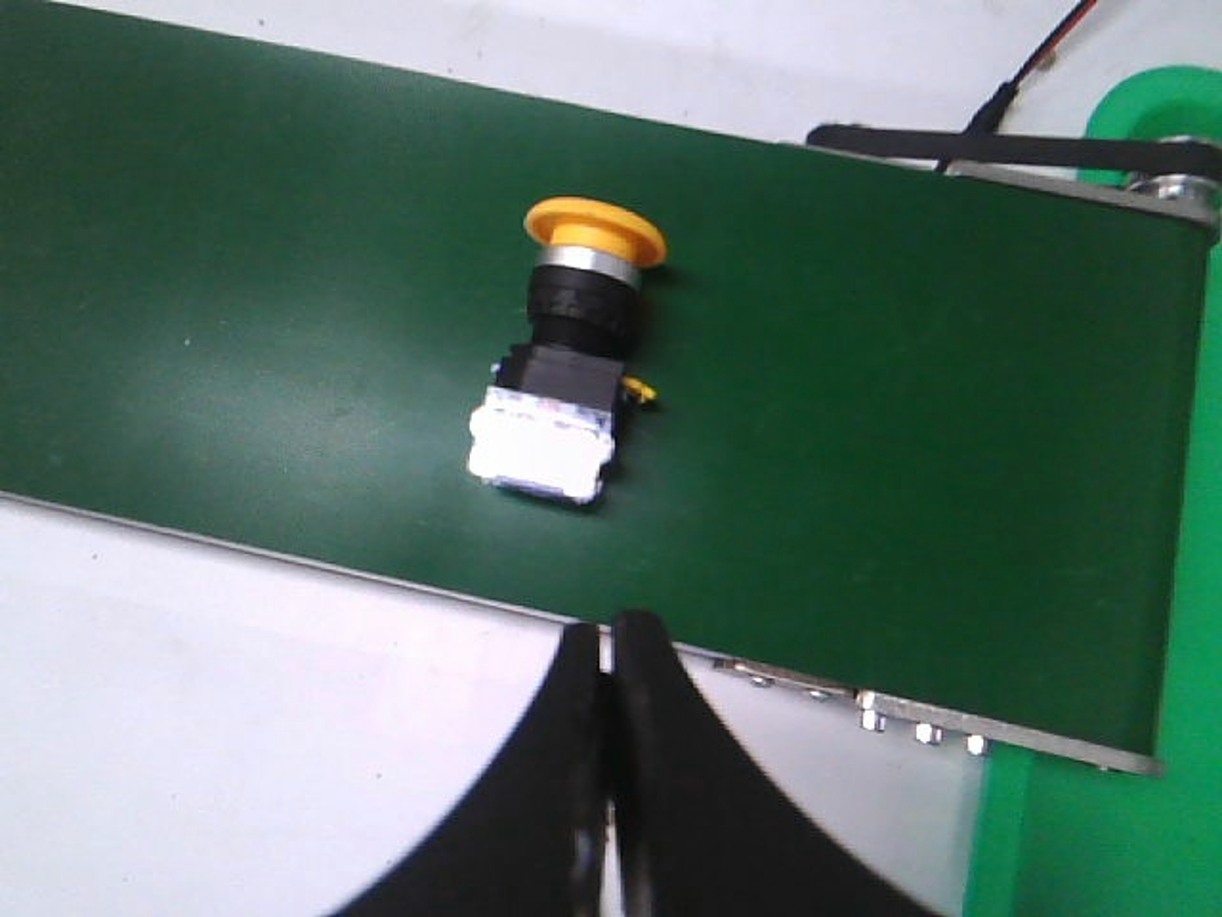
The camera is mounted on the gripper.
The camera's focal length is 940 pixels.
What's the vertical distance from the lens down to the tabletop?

0.324 m

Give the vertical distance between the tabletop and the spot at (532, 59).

0.000 m

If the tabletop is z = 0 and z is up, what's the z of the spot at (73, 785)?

0.000 m

